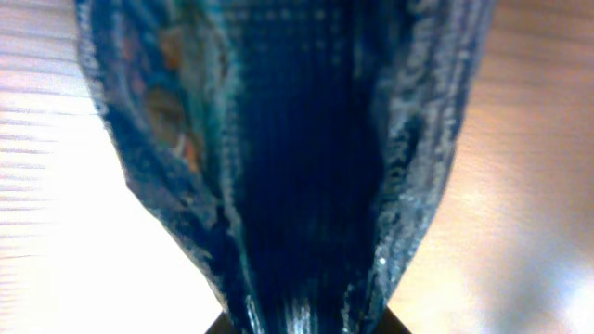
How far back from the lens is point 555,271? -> 18.0 centimetres
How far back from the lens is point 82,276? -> 10.0 centimetres
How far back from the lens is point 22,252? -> 8.8 centimetres
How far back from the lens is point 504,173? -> 11.3 centimetres
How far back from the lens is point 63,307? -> 10.8 centimetres
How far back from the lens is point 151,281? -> 11.0 centimetres
